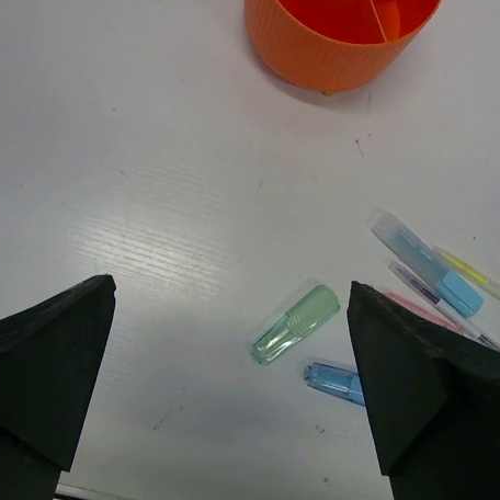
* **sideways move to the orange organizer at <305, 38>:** Right by 47 millimeters
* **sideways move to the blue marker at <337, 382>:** Right by 80 millimeters
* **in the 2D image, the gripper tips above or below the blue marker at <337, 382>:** Above
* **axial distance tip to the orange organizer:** 228 millimeters
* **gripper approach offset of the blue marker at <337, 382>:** 52 millimeters
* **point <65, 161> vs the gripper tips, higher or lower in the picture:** Higher
